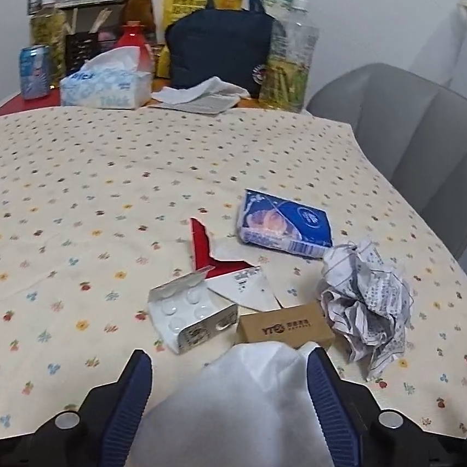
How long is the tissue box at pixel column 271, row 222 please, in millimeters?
75
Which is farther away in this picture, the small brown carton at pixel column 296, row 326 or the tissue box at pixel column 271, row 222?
tissue box
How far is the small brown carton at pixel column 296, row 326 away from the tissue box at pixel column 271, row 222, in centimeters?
10.9
